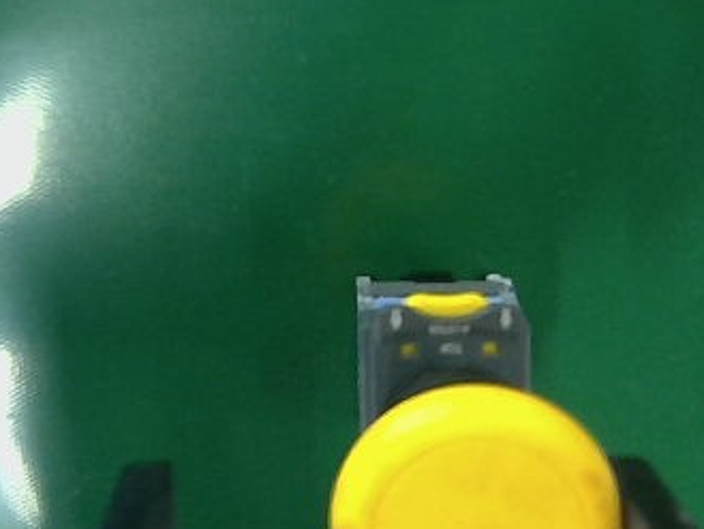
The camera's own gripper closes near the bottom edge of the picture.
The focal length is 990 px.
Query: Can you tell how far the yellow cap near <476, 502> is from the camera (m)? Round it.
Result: 0.13 m
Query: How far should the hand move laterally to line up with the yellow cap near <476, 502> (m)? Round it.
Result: right: 0.01 m
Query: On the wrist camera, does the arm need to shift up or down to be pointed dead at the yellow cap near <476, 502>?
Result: up
